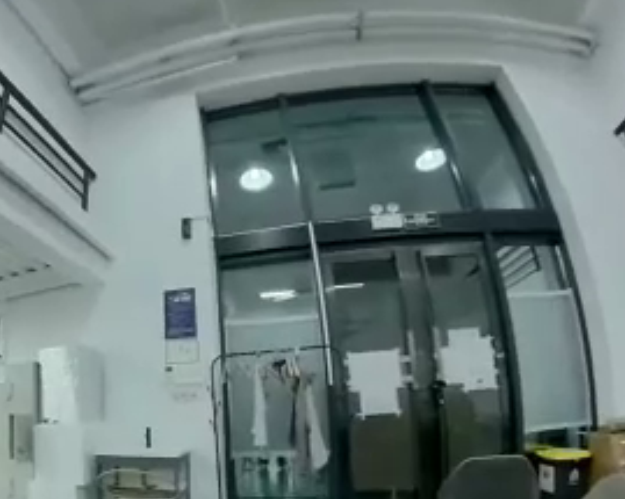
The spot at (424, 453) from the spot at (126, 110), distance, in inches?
181.9
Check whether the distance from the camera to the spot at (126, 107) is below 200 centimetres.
no
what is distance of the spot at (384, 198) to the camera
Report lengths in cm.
377.6
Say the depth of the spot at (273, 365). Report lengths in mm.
2622
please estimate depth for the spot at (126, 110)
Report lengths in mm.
3835
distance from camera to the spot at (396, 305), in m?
3.272
